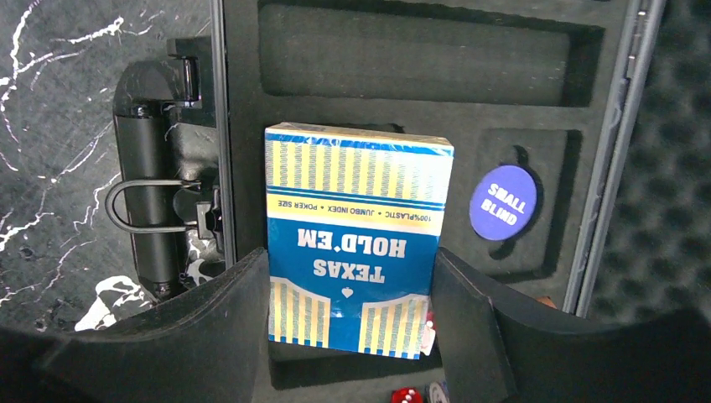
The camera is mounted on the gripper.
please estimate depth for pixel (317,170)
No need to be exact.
128 millimetres

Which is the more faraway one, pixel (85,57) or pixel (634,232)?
Pixel (634,232)

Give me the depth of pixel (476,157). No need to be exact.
186 millimetres

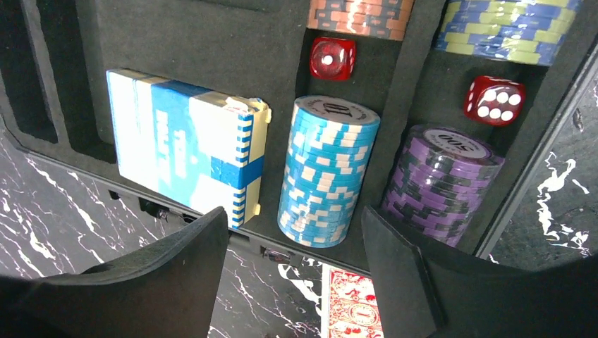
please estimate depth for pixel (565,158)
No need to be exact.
164 millimetres

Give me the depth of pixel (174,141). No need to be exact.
160 millimetres

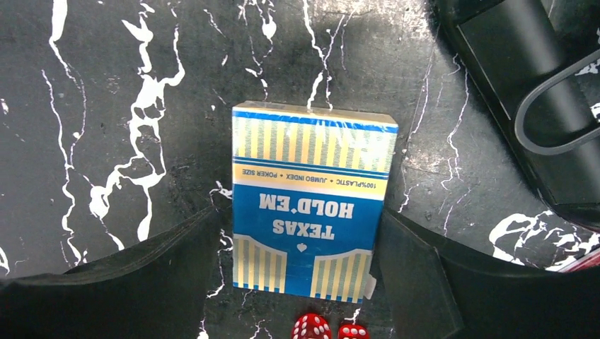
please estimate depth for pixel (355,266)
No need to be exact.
141 millimetres

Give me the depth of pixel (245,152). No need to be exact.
125 millimetres

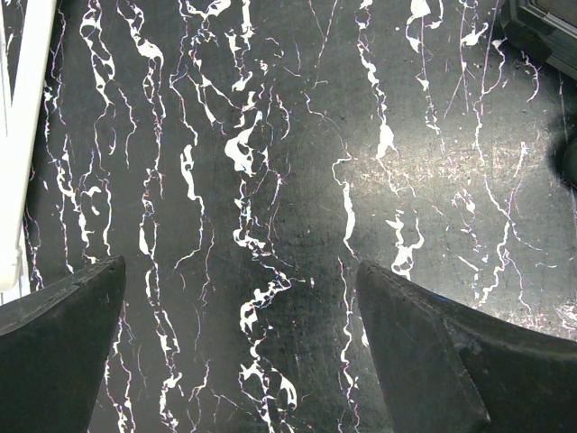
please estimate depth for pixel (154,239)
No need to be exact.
369 millimetres

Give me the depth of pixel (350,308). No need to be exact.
337 millimetres

